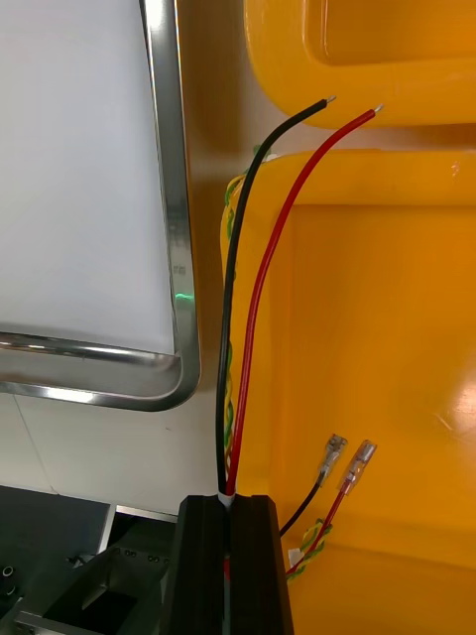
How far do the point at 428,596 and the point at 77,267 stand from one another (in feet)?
1.039

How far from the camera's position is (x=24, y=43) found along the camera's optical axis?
0.568 ft

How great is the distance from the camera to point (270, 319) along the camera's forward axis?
14.4 cm

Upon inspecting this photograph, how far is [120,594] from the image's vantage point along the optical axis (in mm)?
531

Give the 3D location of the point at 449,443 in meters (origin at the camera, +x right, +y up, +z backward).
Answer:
(0.130, -0.075, -0.230)

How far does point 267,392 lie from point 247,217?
7.1 centimetres

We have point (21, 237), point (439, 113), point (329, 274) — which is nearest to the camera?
point (439, 113)

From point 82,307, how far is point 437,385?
0.210 metres

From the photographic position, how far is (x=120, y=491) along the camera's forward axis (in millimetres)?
328

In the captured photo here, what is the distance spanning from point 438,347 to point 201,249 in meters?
0.134

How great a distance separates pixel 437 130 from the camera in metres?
0.161

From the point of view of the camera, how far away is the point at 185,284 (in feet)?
0.605

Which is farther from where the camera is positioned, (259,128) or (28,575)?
(28,575)

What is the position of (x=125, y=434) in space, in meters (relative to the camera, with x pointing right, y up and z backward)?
(-0.078, -0.087, -0.292)

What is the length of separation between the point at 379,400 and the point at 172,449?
15.2 cm

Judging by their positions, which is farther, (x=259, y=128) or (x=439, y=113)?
(x=259, y=128)

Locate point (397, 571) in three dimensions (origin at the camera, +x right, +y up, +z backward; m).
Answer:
(0.120, -0.183, -0.277)

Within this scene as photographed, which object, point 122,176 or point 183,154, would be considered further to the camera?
point 122,176

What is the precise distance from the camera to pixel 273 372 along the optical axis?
15.6 centimetres

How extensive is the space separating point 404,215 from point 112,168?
141 mm

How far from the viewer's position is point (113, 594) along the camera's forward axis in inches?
20.82

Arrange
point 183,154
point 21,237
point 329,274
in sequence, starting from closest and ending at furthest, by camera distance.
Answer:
point 183,154, point 329,274, point 21,237

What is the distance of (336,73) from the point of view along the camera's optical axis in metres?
0.100
